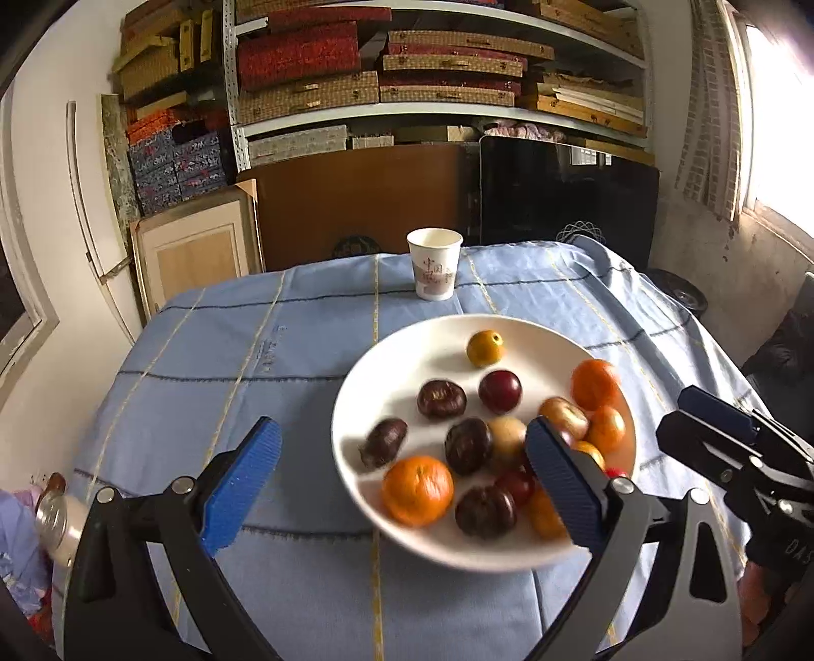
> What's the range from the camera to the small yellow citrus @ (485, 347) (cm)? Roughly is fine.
29 centimetres or so.
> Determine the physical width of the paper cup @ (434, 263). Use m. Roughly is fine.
Close to 0.06 metres.
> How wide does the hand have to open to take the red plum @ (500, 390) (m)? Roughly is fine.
It's about 0.04 metres across.
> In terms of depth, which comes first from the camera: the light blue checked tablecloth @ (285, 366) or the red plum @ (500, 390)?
Looks like the red plum.
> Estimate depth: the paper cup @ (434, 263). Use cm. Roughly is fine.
It's 39 centimetres away.
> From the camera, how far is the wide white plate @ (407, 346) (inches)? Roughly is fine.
That's 12 inches.
